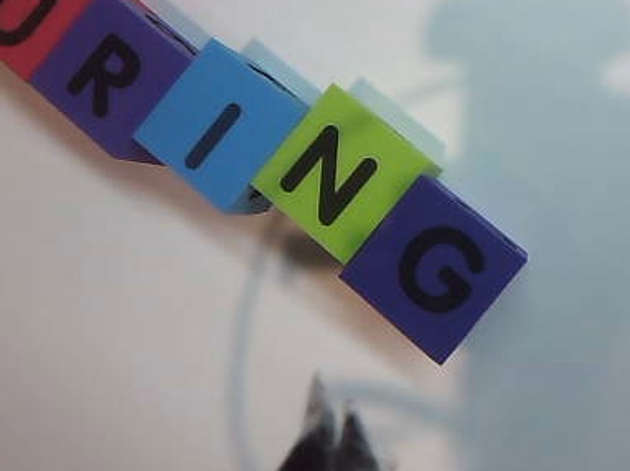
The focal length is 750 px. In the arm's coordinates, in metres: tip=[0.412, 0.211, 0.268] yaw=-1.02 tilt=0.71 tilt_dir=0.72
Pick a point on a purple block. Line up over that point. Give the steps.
Purple block: pixel (434, 265)
Spot straight below the gripper: (455, 314)
Offset right in the picture ≈ -0.008 m
Offset up in the picture ≈ 0.018 m
Picture right, in the arm's axes = (cos(yaw), sin(yaw)) = (cos(-1.02), sin(-1.02)) = (0.523, -0.852)
Picture up, in the arm's axes = (-sin(yaw), cos(yaw)) = (0.852, 0.523)
Move = offset right · picture right + offset up · picture up = -0.008 · (0.523, -0.852) + 0.018 · (0.852, 0.523) = (0.011, 0.016) m
Goal = tip + move = (0.412, 0.211) + (0.011, 0.016) = (0.423, 0.227) m
Length of the move = √(0.011² + 0.016²) = 0.019 m
Lined up to begin with (within 0.02 m)? 0.019 < 0.02, so yes
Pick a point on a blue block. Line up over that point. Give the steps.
Blue block: pixel (225, 117)
Spot straight below the gripper: (455, 314)
Offset right in the picture ≈ -0.091 m
Offset up in the picture ≈ 0.072 m
Picture right, in the arm's axes = (cos(yaw), sin(yaw)) = (cos(-1.02), sin(-1.02)) = (0.523, -0.852)
Picture up, in the arm's axes = (-sin(yaw), cos(yaw)) = (0.852, 0.523)
Move = offset right · picture right + offset up · picture up = -0.091 · (0.523, -0.852) + 0.072 · (0.852, 0.523) = (0.014, 0.115) m
Goal = tip + move = (0.412, 0.211) + (0.014, 0.115) = (0.426, 0.326) m
Length of the move = √(0.014² + 0.115²) = 0.116 m
Lined up to begin with (within 0.02 m)? 0.116 ≥ 0.02, so no
